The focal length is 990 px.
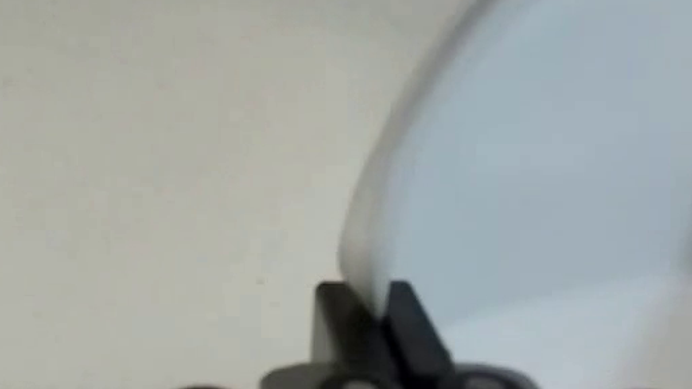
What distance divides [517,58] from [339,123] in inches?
4.01

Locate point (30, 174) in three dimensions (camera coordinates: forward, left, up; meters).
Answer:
(0.246, 0.081, 0.005)

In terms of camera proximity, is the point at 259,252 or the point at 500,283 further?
the point at 259,252

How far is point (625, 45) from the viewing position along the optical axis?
7.33 inches

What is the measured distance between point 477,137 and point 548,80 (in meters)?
0.016

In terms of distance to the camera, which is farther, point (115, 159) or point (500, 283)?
point (115, 159)

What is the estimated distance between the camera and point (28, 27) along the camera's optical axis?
0.740ft

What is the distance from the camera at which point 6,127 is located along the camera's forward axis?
236 mm

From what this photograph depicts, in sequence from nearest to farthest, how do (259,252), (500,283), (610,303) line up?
(500,283) < (610,303) < (259,252)

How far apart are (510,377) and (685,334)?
11.5 cm

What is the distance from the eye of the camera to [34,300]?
267mm

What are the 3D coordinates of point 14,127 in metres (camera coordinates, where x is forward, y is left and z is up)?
(0.237, 0.082, 0.017)

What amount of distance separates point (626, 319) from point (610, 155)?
45mm

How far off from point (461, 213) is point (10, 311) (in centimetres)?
14.3

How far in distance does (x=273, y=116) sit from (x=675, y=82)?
0.102 metres

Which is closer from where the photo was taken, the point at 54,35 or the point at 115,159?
the point at 54,35

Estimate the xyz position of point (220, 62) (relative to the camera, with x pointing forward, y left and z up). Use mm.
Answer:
(248, 32, 33)

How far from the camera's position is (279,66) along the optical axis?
255 mm

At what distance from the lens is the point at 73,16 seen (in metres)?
0.228

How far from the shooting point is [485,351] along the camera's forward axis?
20.6 cm

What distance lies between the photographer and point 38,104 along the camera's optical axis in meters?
0.236

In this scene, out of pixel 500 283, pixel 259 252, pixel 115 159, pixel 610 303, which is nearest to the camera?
pixel 500 283

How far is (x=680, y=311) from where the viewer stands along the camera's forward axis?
9.19 inches
